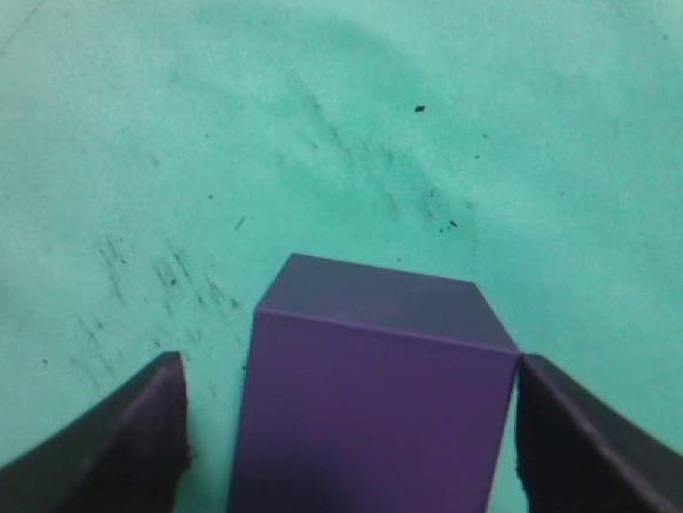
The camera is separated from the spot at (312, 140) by 16.4 cm.
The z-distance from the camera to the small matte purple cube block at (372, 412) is 12.2 cm.
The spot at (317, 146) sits 16.4 cm from the camera.
